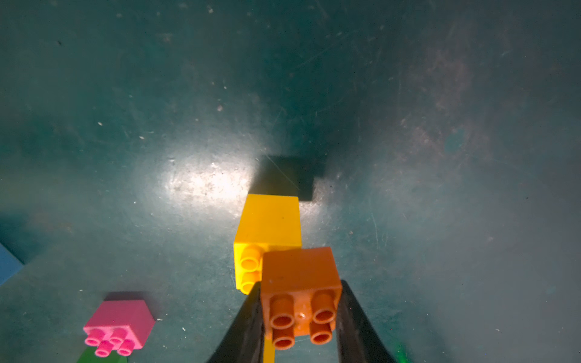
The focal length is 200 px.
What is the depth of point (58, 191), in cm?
12.1
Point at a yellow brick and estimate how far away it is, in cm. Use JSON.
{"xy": [269, 228], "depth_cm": 10.2}
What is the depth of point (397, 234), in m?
0.150
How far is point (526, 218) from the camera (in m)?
0.149
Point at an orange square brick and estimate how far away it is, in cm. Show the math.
Pixel: (301, 288)
Endpoints: (261, 302), (340, 294)
Apparent size = sqrt((340 - 261)^2 + (302 - 294)^2) = 79 px
Physical size ≈ 2.9 cm
Distance from the camera = focal length * physical size / apparent size = 200 * 2.9 / 79 = 7.3 cm
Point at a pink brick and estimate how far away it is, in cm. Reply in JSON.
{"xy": [119, 325], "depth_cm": 15.0}
